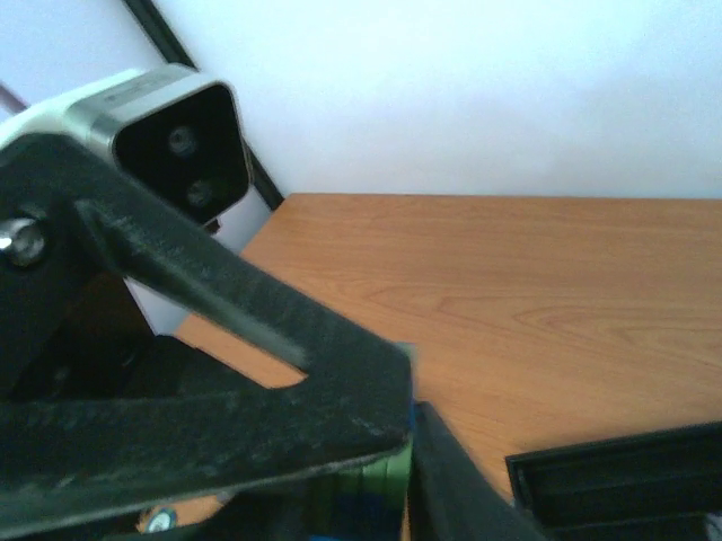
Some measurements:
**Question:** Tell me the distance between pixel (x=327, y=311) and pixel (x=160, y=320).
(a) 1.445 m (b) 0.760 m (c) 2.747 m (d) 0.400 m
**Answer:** (b)

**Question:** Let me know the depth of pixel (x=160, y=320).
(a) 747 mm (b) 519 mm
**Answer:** (a)

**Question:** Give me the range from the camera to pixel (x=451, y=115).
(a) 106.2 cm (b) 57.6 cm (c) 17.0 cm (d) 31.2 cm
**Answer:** (b)

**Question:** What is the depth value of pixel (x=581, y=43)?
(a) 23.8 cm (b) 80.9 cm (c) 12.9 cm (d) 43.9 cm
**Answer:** (d)

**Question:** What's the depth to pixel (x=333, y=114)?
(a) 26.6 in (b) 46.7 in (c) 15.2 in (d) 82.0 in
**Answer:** (a)

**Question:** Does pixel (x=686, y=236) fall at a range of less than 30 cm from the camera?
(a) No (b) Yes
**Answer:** (a)

